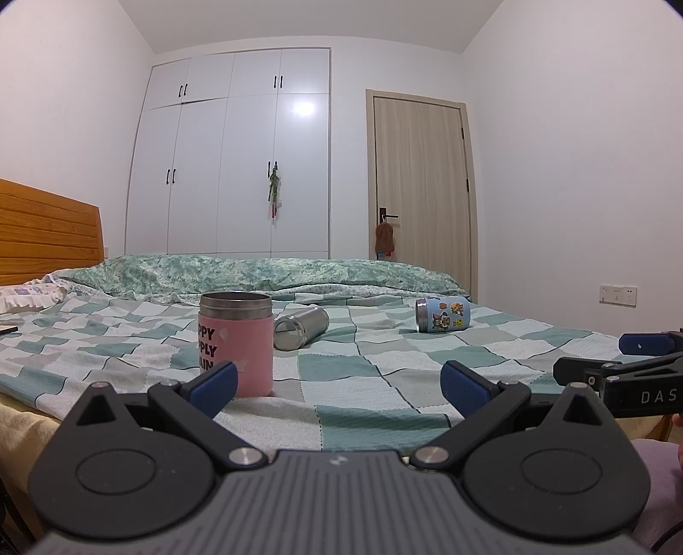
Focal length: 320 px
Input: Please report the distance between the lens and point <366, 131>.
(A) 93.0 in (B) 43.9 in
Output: A
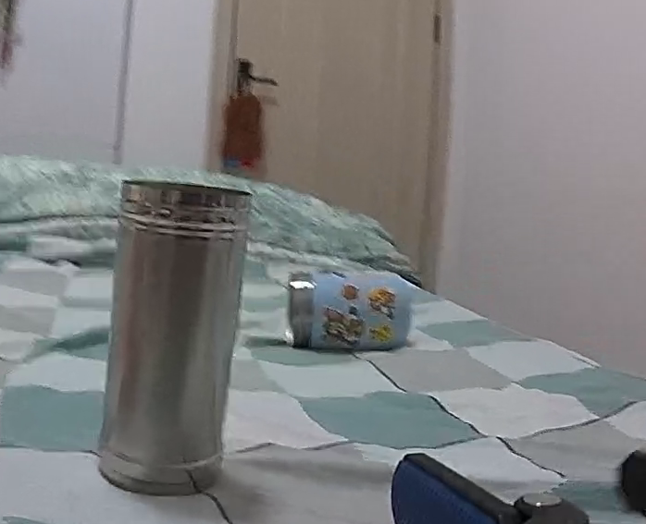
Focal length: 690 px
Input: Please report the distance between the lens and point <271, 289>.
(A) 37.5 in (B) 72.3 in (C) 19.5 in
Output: A
